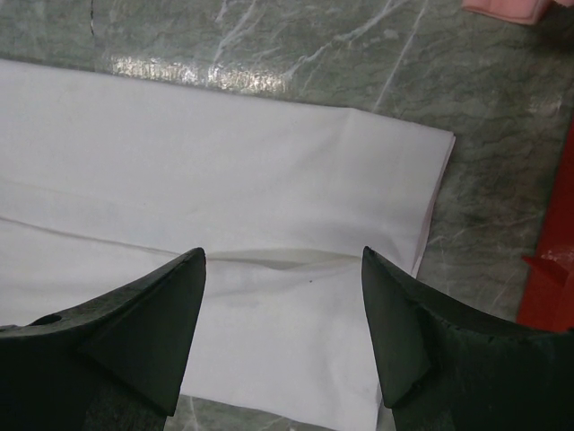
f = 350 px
Were the white cloth @ [126, 174] exchanged with an item placed at the very middle of the picture, in which direction, left or right, would the white cloth @ [126, 174] be carried?
Answer:
right
Is a small rightward camera yaw a good way to centre the white cloth @ [126, 174]?
Answer:
no
To hold on to the pink cloth @ [525, 17] for as long as possible while panning, which way should the camera go, right or left?
Answer:
right
